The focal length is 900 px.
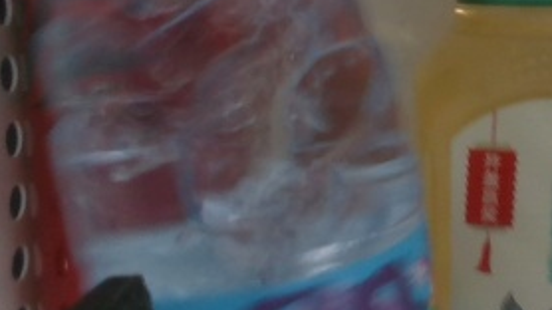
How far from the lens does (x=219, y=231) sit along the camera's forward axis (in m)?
0.184

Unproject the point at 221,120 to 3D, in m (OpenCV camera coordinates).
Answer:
(-0.011, -0.007, 0.183)

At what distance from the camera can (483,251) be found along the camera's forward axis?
0.184m

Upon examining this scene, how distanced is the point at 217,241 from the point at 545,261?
6.7 centimetres

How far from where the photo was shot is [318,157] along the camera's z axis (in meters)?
0.183

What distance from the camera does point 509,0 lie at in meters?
0.177

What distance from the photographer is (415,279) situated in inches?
7.33

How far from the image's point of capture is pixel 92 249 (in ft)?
0.632

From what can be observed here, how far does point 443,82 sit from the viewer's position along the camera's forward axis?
188mm

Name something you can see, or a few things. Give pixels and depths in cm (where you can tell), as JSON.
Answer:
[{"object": "tea bottle", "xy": [547, 161], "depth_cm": 17.9}, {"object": "red can", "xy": [48, 207]}]

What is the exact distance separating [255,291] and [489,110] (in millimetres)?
59

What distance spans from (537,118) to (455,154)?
0.72 inches

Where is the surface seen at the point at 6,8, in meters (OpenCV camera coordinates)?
(-0.062, -0.035, 0.222)

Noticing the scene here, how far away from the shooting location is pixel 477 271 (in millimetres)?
185

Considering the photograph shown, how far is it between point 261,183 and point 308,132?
0.014m
